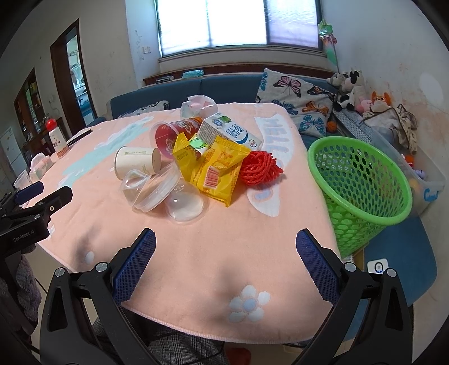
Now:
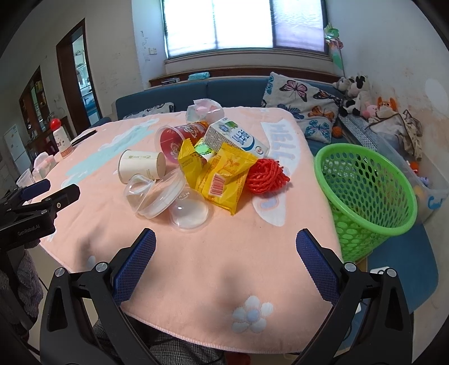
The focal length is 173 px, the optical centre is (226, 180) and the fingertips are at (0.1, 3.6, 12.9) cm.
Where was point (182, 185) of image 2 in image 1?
[177, 178]
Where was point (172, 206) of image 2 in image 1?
[168, 198]
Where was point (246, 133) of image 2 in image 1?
[240, 127]
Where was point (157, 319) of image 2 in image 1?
[155, 312]
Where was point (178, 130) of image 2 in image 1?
[173, 126]
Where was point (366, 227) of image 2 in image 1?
[361, 216]
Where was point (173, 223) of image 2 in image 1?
[169, 216]
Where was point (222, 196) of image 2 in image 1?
[217, 188]
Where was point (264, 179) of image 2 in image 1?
[258, 170]
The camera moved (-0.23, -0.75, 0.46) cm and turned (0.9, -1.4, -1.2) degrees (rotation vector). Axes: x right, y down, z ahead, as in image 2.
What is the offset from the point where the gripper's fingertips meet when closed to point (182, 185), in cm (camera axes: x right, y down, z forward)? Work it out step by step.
In image 1: (177, 178)
Lens distortion: small
Corrected for the turn = (177, 178) rotated by (-0.9, 1.4, 1.2) degrees = (182, 180)
Parallax in y = 180 - 185 = -5 px, too small to triangulate
Depth ≈ 23.8 cm
Right of the camera ≈ -6.2 cm
Down from the camera ≈ 0.6 cm
From the fingertips = (right, down, depth) - fingertips = (-6.2, 0.6, 23.8) - (0.1, 3.6, 12.9) = (-6.3, -3.0, 10.9) cm
Is that point where the fingertips would close? no
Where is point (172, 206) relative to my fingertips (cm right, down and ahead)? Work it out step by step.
In image 1: (168, 198)
Lens distortion: small
Corrected for the turn = (168, 198) rotated by (-0.9, 1.4, 1.2) degrees = (172, 199)
Parallax in y = 199 - 206 = -7 px, too small to triangulate
Depth ≈ 23.2 cm
Right of the camera ≈ -7.5 cm
Down from the camera ≈ 3.5 cm
From the fingertips = (right, down, depth) - fingertips = (-7.5, 3.5, 23.2) - (0.1, 3.6, 12.9) = (-7.6, -0.1, 10.3) cm
Is that point where the fingertips would close? no
